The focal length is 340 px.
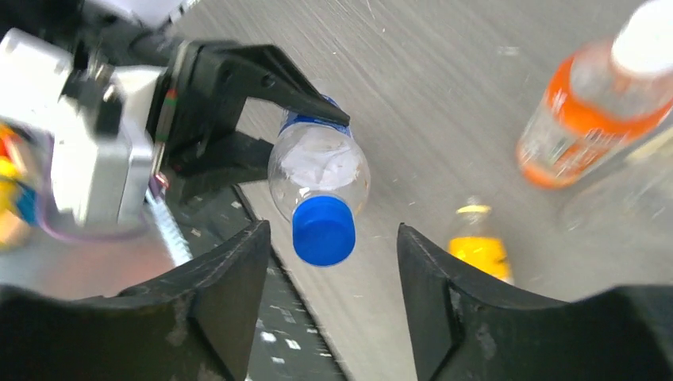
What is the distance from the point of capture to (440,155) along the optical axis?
403 mm

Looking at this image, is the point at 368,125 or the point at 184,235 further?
the point at 184,235

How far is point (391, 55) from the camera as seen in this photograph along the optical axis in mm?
450

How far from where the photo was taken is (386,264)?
0.397 m

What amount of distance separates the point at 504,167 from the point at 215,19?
50.1 centimetres

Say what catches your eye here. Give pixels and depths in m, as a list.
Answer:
- blue cap (323,230): 0.157 m

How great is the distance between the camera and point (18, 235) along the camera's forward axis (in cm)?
59.4

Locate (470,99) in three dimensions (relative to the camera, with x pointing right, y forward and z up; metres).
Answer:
(0.157, 0.406, 0.109)

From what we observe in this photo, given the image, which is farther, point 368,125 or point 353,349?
point 368,125

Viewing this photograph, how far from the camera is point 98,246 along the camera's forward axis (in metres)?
0.539

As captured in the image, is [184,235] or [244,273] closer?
[244,273]

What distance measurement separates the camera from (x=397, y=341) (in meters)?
0.376

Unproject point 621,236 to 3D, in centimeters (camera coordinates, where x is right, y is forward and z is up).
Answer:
(27.7, 33.2, -4.3)

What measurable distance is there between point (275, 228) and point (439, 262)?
372mm

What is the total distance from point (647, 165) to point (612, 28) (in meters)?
0.160

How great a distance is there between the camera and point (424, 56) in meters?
0.436

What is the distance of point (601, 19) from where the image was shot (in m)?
0.379

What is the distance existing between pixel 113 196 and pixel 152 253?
410 mm
